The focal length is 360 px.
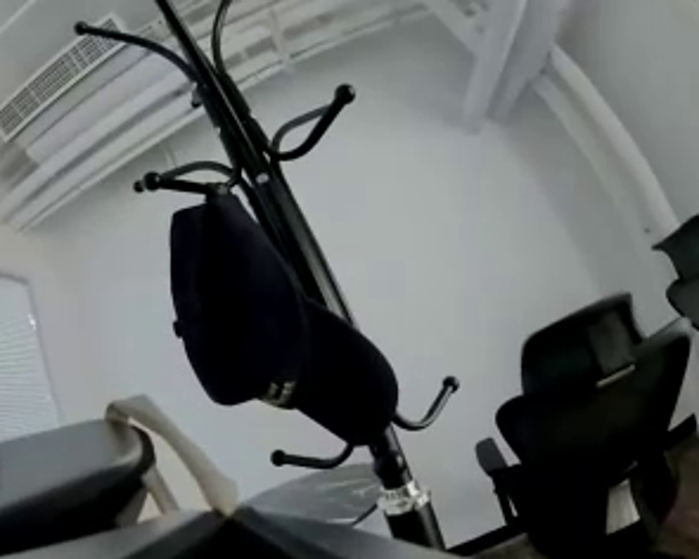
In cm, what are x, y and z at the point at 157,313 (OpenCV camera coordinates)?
(-107.9, 18.0, 183.2)

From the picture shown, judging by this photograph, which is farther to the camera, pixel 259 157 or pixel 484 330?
pixel 484 330

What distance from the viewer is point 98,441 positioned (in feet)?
0.303

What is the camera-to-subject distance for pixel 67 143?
1.541 meters

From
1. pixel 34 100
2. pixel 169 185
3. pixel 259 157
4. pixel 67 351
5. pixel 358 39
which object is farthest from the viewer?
pixel 358 39

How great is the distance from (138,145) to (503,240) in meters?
2.032

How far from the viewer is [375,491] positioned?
1.057 meters

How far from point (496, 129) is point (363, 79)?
796 millimetres

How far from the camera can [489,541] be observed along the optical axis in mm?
1474

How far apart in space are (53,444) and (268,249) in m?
0.237

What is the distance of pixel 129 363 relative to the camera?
5.725 ft

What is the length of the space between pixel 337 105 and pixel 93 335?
2.148 m

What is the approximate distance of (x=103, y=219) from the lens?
79.02 inches

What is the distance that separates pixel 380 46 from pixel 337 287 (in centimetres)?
232.6

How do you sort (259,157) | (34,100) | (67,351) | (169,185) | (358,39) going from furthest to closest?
1. (358,39)
2. (67,351)
3. (34,100)
4. (259,157)
5. (169,185)

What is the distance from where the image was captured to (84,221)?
6.582 ft

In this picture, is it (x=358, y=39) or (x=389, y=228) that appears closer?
(x=389, y=228)

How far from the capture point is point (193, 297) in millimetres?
277

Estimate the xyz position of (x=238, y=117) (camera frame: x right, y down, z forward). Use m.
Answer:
(-0.120, -0.194, 0.397)

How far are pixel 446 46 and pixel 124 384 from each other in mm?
2849

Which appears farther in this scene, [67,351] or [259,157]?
[67,351]

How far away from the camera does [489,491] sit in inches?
61.52

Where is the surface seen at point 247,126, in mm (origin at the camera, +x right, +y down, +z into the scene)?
(-109, -182, 399)
